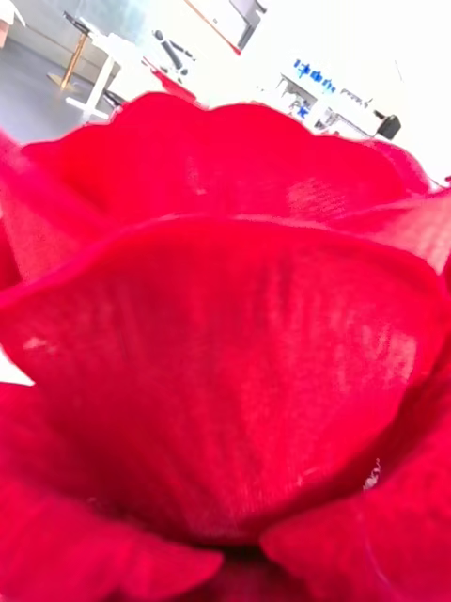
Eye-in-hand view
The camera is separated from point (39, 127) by 3.42 m.
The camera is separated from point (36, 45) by 4.66 m.
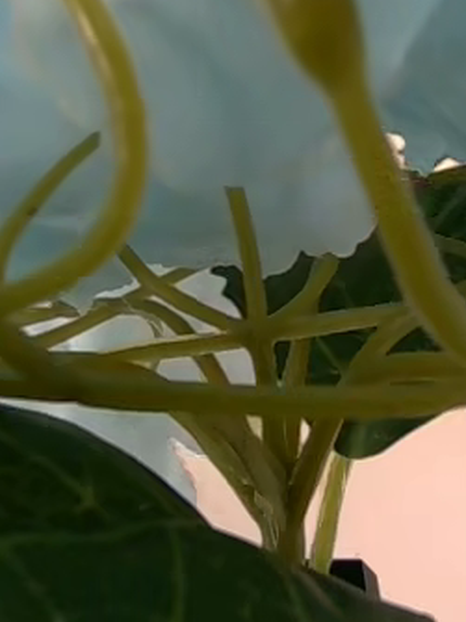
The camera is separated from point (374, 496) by 0.46 m.
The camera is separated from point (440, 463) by 0.43 m.
